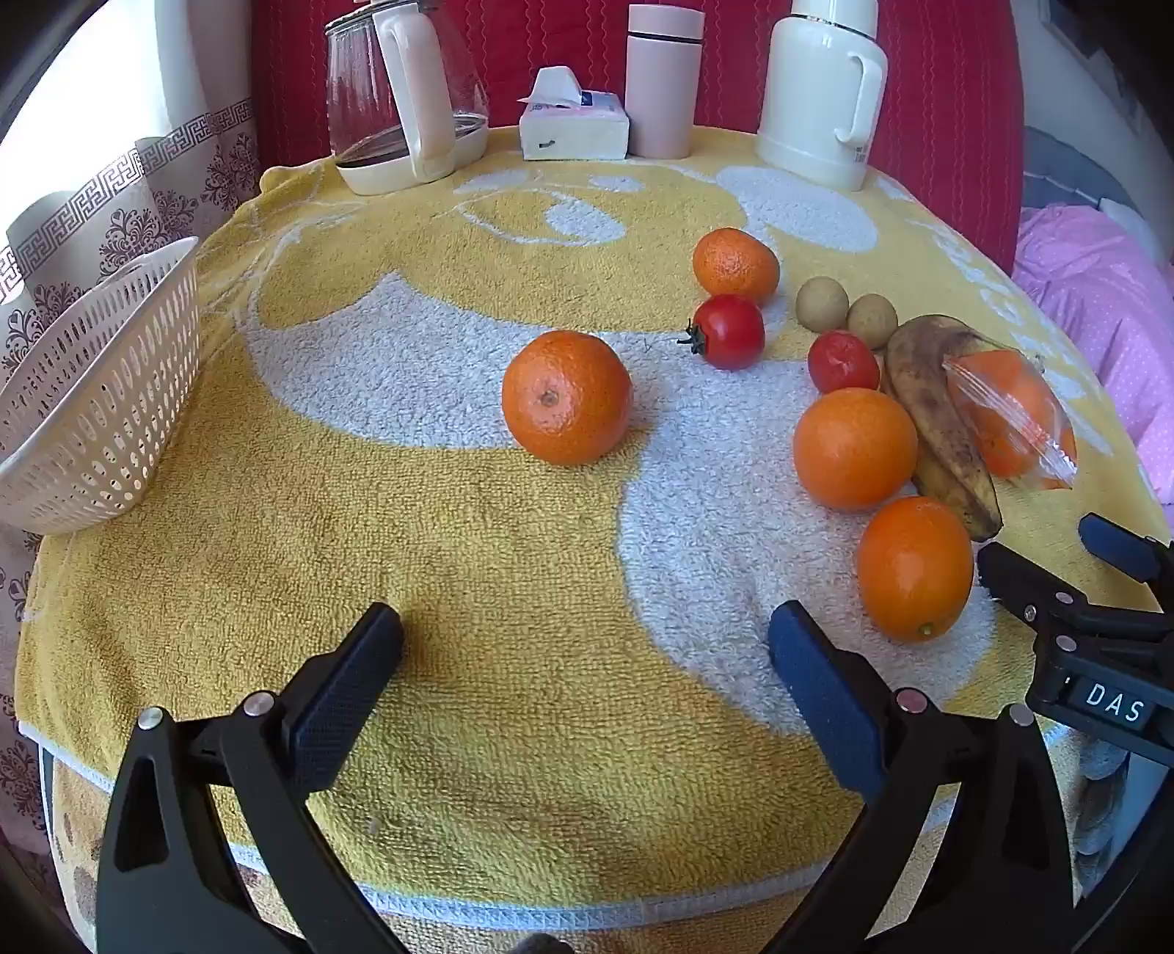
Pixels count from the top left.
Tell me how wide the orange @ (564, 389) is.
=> 1.4 inches.
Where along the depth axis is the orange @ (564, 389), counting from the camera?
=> 4.7 inches.
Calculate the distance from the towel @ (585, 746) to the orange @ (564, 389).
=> 3.6 inches.
